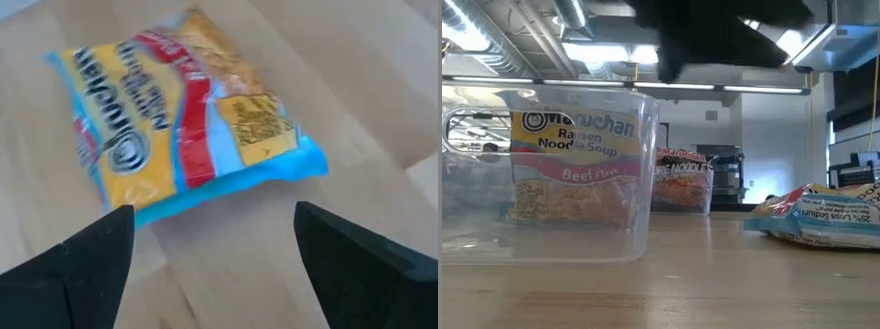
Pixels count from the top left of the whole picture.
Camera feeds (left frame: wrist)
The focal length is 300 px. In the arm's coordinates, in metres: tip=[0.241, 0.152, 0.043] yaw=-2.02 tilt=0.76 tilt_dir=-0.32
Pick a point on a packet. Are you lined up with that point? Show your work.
Packet: at (179, 126)
Where the gripper would land if it went straight down: (220, 243)
Error right in the image ≈ -0.018 m
Error up in the image ≈ 0.053 m
Image right, in the arm's axes = (cos(yaw), sin(yaw)) = (cos(-2.02), sin(-2.02)) = (-0.434, -0.901)
Image up, in the arm's axes = (-sin(yaw), cos(yaw)) = (0.901, -0.434)
Move = error right × image right + error up × image up = -0.018 × (-0.434, -0.901) + 0.053 × (0.901, -0.434) = (0.056, -0.007) m
Goal = tip + move = (0.241, 0.152) + (0.056, -0.007) = (0.297, 0.145) m
Length of the move = √(0.056² + (-0.007)²) = 0.056 m
Lined up (within 0.02 m)? 0.056 ≥ 0.02, so no
